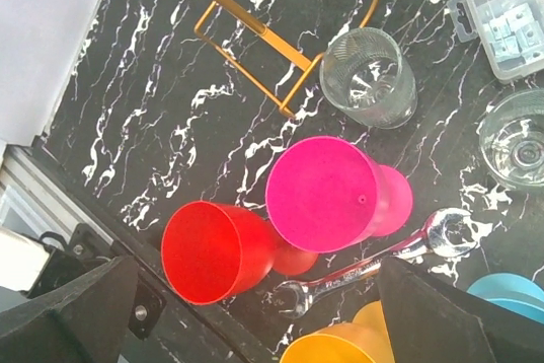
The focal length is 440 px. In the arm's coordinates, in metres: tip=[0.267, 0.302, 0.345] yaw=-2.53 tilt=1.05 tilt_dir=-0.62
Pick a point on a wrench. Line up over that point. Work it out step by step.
Wrench: pixel (445, 236)
Spot straight below the gripper: (419, 250)
Gap right in the picture ≈ 0.024 m
Gap up in the picture ≈ 0.014 m
Picture right, in the arm's axes = (cos(yaw), sin(yaw)) = (cos(-2.53), sin(-2.53)) = (-0.819, -0.574)
Picture up, in the arm's axes = (-sin(yaw), cos(yaw)) = (0.574, -0.819)
Move = gap right × picture right + gap up × picture up = 0.024 × (-0.819, -0.574) + 0.014 × (0.574, -0.819) = (-0.012, -0.025) m
Goal = tip + move = (0.267, 0.302) + (-0.012, -0.025) = (0.255, 0.277) m
Length of the move = √((-0.012)² + (-0.025)²) = 0.028 m
Already lined up (within 0.02 m)? 0.028 ≥ 0.02, so no
